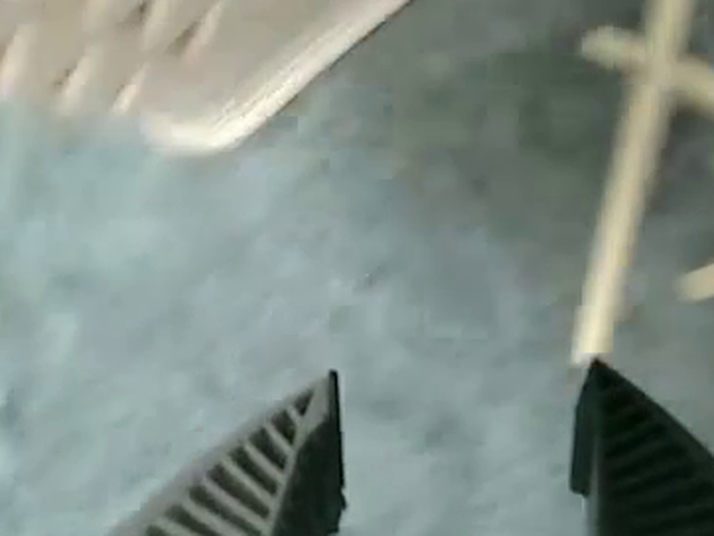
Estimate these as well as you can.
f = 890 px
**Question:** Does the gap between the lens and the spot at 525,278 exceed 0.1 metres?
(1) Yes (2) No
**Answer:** (1) Yes

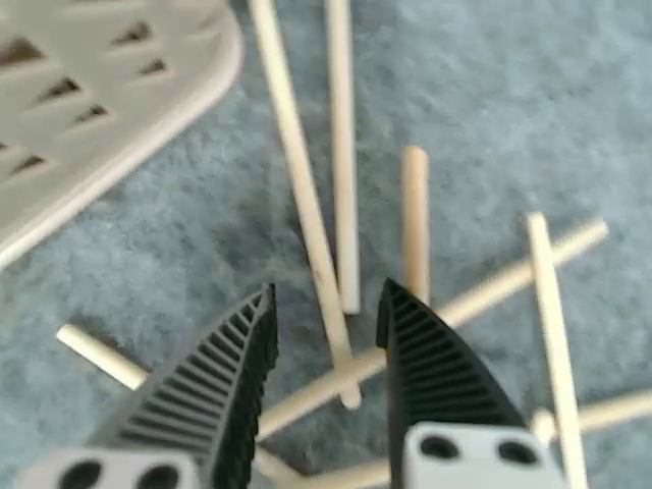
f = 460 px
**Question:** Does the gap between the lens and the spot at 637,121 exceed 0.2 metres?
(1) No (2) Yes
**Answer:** (1) No

